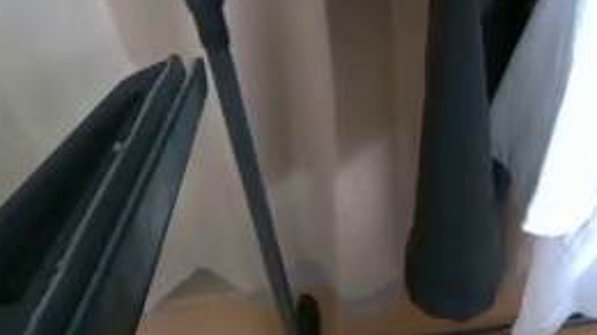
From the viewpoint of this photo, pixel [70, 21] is 38.2 inches away.
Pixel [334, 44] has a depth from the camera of 37.9 inches.
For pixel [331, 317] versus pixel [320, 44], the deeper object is pixel [331, 317].
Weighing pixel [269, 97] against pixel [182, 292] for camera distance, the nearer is pixel [269, 97].
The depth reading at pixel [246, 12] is 37.3 inches.
